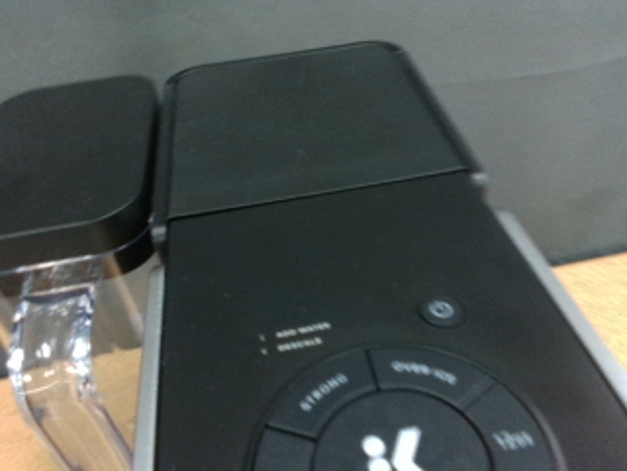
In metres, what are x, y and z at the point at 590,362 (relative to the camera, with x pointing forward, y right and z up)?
(0.151, 0.067, -0.032)

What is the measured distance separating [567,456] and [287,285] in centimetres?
8.7

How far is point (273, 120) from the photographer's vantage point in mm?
258

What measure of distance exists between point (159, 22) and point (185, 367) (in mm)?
326

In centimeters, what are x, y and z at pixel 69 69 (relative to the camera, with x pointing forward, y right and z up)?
(43.3, -18.1, 11.8)

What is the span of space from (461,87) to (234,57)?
0.634 feet

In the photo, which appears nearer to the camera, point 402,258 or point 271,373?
point 271,373

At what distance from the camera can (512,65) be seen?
503mm

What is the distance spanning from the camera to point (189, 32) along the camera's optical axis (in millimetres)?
424

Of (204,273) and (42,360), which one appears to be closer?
(204,273)

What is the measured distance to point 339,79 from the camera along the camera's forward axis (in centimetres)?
28.1

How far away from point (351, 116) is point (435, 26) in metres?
0.261

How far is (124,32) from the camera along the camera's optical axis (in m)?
0.423

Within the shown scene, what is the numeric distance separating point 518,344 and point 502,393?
1.7 centimetres

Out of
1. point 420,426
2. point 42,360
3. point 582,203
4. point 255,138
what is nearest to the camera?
point 420,426

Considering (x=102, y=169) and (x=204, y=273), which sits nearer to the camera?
(x=204, y=273)

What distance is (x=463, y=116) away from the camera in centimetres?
52.0

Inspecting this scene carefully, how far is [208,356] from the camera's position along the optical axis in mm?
162

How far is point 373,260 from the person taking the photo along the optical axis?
0.185 meters

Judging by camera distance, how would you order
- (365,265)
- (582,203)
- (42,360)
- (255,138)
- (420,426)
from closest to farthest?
(420,426) → (365,265) → (42,360) → (255,138) → (582,203)

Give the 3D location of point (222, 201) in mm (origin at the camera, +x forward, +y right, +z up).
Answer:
(216, -36, 12)

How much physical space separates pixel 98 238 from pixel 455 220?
0.415ft

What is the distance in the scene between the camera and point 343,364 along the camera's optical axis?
0.508 ft
